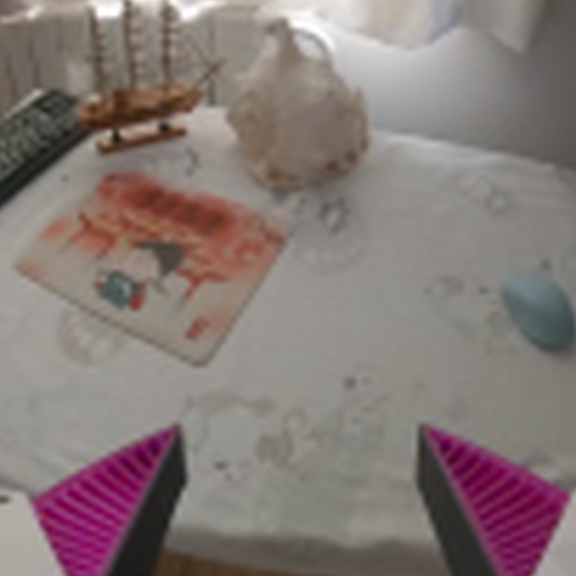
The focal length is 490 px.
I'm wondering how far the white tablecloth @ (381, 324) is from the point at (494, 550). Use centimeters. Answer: Just about 39.7 centimeters.
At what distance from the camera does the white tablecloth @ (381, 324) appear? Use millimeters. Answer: Roughly 480 millimeters from the viewpoint.
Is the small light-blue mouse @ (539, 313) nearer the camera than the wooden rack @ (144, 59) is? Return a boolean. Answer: True
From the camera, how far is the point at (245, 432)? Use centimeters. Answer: Roughly 39.8 centimeters from the viewpoint.
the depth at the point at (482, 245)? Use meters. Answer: Looks like 0.560 meters.
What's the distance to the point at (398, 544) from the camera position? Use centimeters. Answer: I'd say 33.9 centimeters.
